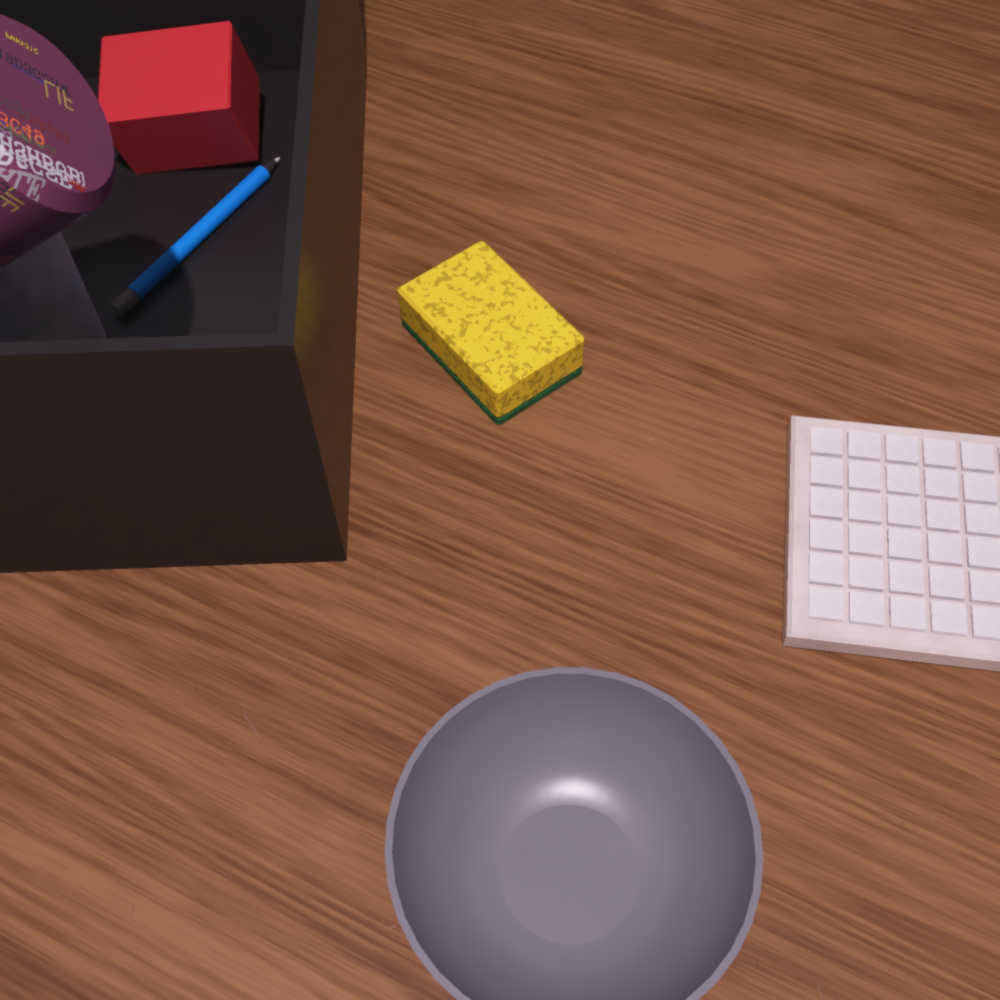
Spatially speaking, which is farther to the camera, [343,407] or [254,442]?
[343,407]

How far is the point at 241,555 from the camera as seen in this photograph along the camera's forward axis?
0.617m

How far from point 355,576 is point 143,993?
21.1 cm

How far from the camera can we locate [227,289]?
72.0 cm

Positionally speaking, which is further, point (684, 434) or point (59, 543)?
point (684, 434)

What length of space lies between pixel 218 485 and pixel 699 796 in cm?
25.4

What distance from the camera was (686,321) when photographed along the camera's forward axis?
705mm

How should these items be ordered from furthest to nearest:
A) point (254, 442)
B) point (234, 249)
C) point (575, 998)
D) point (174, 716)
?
point (234, 249), point (174, 716), point (254, 442), point (575, 998)

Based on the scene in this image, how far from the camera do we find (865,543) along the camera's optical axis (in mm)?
606

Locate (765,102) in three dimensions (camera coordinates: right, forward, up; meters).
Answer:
(0.172, 0.802, 0.257)

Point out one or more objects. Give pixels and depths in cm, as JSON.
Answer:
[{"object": "bowl", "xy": [573, 844], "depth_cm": 54.2}, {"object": "block", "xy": [180, 97], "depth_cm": 71.8}]

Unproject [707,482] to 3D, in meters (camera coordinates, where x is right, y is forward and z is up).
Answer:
(0.108, 0.647, 0.009)

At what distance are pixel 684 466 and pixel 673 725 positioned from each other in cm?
16.6

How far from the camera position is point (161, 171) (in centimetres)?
77.3

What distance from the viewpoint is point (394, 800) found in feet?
1.662

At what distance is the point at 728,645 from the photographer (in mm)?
597

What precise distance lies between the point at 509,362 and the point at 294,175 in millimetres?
166

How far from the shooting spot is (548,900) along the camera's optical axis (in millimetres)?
530
